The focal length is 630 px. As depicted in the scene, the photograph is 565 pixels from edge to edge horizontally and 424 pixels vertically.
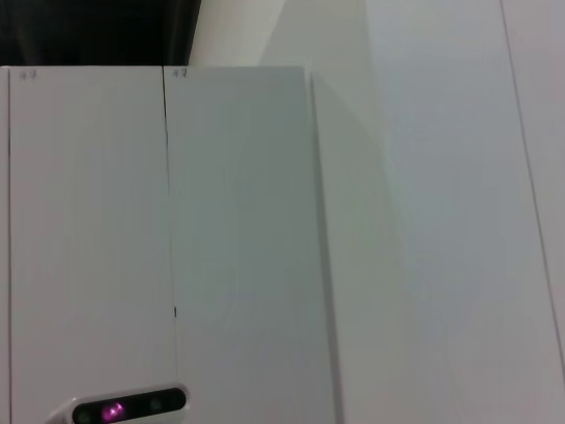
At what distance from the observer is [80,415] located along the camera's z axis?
492mm

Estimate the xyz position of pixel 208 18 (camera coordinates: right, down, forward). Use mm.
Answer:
(-310, -818, 2676)

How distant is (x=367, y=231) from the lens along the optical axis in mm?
1222

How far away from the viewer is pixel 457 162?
2.960 feet

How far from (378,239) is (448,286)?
248 mm

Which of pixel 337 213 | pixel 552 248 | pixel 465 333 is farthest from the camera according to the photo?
pixel 337 213

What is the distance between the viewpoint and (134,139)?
148.1cm

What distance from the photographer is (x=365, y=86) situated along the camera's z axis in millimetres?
1194

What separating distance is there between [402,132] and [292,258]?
0.509 metres

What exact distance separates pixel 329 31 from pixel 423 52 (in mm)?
429

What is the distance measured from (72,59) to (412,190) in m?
3.376

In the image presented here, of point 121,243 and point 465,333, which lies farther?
point 121,243

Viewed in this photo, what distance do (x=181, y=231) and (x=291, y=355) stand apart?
0.381 meters

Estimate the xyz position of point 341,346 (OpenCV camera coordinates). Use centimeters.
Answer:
(13.2, 30.1, 139.3)

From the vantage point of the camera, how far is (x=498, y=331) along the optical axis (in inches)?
32.76

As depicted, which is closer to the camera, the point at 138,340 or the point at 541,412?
the point at 541,412

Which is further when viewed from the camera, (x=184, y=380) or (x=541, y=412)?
(x=184, y=380)

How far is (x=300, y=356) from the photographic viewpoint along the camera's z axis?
143.5cm

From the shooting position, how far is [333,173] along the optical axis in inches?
54.69

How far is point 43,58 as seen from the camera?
397.2 cm

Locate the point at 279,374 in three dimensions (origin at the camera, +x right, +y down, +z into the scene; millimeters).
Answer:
(-7, 371, 1426)

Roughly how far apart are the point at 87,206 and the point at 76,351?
1.068ft

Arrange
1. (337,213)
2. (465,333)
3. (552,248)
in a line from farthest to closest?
(337,213)
(465,333)
(552,248)
